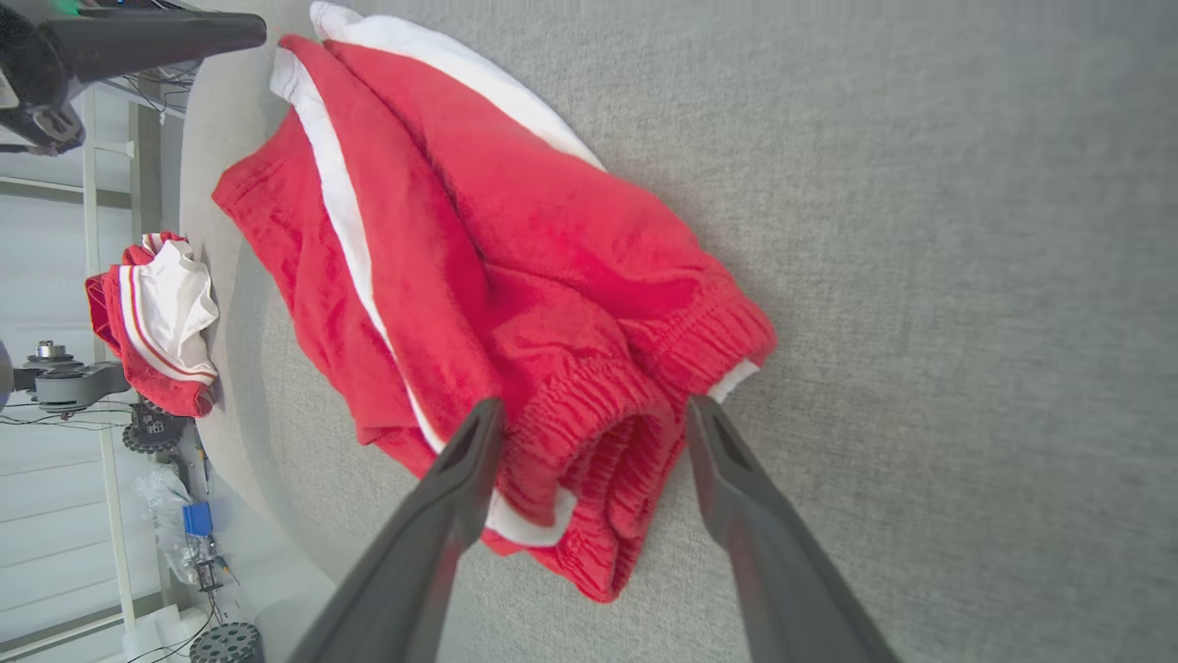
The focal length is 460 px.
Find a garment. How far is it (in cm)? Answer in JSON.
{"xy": [541, 297], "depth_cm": 13.9}
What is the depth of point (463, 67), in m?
0.18
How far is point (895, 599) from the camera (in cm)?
10.7
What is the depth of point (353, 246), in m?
0.17
